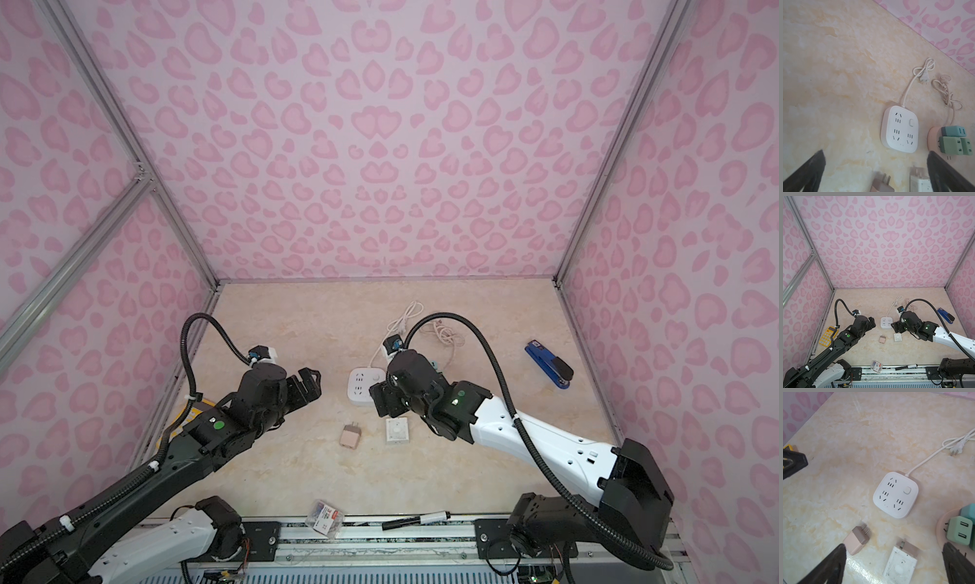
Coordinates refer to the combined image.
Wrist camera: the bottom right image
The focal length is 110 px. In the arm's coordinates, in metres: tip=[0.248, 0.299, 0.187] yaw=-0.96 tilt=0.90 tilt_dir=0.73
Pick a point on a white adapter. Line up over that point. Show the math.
White adapter: at (901, 565)
Spot straight below the gripper: (904, 543)
Gap right in the image ≈ -0.007 m
Gap up in the image ≈ -0.034 m
Image right, in the arm's axes = (cos(yaw), sin(yaw)) = (cos(-0.96), sin(-0.96)) = (0.574, -0.819)
Image up, in the arm's axes = (-sin(yaw), cos(yaw)) = (0.819, 0.574)
Move = gap right × image right + gap up × image up = -0.007 × (0.574, -0.819) + (-0.034) × (0.819, 0.574) = (-0.032, -0.014) m
Goal = tip + move = (0.248, 0.299) + (-0.032, -0.014) = (0.216, 0.285) m
Length of the move = √((-0.032)² + (-0.014)²) = 0.035 m
Lined up before the move (within 0.02 m)? 0.035 ≥ 0.02, so no
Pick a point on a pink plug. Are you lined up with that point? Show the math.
Pink plug: at (856, 540)
Spot straight below the gripper: (904, 543)
Gap right in the image ≈ -0.108 m
Gap up in the image ≈ 0.008 m
Image right, in the arm's axes = (cos(yaw), sin(yaw)) = (cos(-0.96), sin(-0.96)) = (0.574, -0.819)
Image up, in the arm's axes = (-sin(yaw), cos(yaw)) = (0.819, 0.574)
Move = gap right × image right + gap up × image up = -0.108 × (0.574, -0.819) + 0.008 × (0.819, 0.574) = (-0.055, 0.093) m
Goal = tip + move = (0.248, 0.299) + (-0.055, 0.093) = (0.193, 0.392) m
Length of the move = √((-0.055)² + 0.093²) = 0.108 m
Lined up (within 0.02 m)? 0.108 ≥ 0.02, so no
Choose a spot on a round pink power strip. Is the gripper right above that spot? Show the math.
Round pink power strip: at (941, 528)
Spot straight below the gripper: (904, 543)
Gap right in the image ≈ 0.081 m
Gap up in the image ≈ 0.028 m
Image right, in the arm's axes = (cos(yaw), sin(yaw)) = (cos(-0.96), sin(-0.96)) = (0.574, -0.819)
Image up, in the arm's axes = (-sin(yaw), cos(yaw)) = (0.819, 0.574)
Move = gap right × image right + gap up × image up = 0.081 × (0.574, -0.819) + 0.028 × (0.819, 0.574) = (0.069, -0.050) m
Goal = tip + move = (0.248, 0.299) + (0.069, -0.050) = (0.317, 0.249) m
Length of the move = √(0.069² + (-0.050)²) = 0.085 m
Lined up (within 0.02 m)? 0.085 ≥ 0.02, so no
